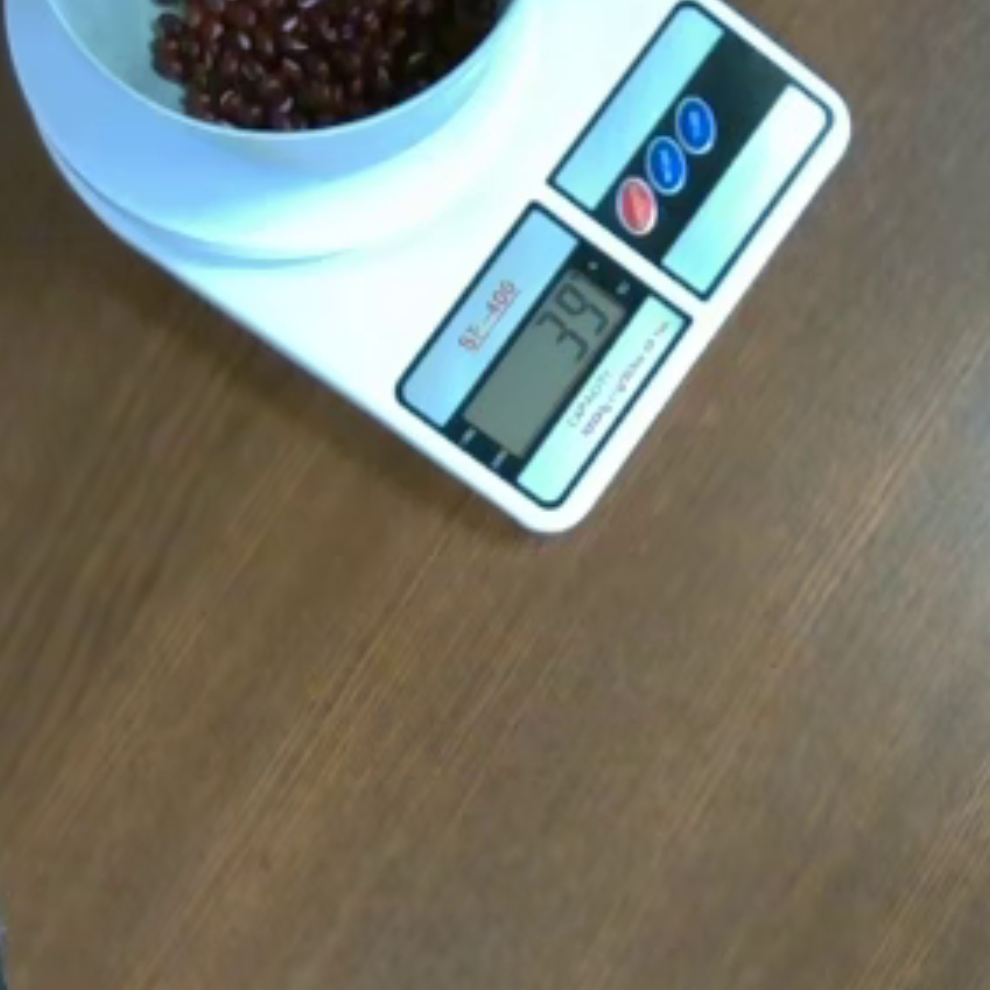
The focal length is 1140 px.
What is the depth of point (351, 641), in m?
0.327
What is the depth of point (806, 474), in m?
0.332
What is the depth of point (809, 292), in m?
0.336
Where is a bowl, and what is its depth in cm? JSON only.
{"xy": [341, 145], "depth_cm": 26.3}
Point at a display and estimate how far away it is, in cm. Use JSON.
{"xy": [582, 313], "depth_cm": 31.6}
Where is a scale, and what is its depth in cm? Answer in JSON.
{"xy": [501, 274], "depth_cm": 31.4}
